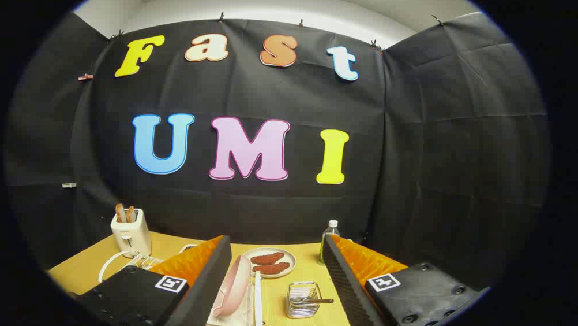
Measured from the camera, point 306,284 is 47.0 cm away.
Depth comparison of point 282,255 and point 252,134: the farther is point 252,134.
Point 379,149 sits 97.4 cm from the camera.
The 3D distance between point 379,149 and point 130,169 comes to 127.0 cm.
